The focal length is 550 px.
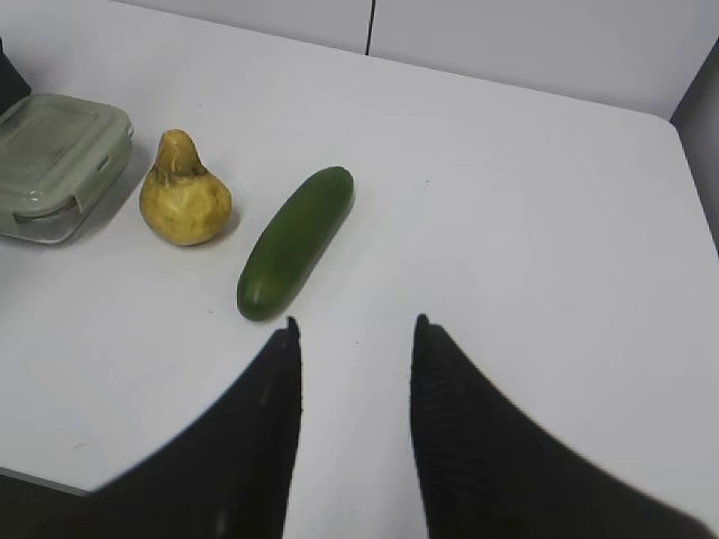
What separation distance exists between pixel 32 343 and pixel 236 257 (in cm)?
15.6

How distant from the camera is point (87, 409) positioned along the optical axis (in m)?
0.360

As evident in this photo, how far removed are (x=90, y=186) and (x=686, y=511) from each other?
0.478 meters

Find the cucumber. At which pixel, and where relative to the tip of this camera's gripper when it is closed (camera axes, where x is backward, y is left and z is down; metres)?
(296, 240), offset (-0.309, 0.050, -0.032)

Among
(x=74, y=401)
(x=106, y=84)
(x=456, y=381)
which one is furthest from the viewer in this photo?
(x=106, y=84)

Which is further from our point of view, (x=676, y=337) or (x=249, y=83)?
(x=249, y=83)

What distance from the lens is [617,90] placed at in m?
0.688

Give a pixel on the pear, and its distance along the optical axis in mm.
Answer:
(184,193), 424 mm

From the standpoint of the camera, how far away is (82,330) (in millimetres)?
398

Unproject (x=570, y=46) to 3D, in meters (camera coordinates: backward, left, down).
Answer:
(-0.660, -0.247, -0.240)

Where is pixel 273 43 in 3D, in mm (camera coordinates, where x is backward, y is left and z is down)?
(-709, 113, -263)

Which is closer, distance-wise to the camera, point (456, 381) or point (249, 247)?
point (456, 381)

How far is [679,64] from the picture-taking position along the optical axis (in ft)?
2.130

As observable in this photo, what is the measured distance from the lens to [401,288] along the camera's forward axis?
45.8cm

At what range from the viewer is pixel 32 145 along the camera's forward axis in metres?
0.435

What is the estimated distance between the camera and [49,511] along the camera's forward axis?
317 millimetres

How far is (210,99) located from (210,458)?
1.934 ft

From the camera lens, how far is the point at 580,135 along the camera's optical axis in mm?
644

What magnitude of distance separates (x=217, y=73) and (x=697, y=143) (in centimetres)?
57.4
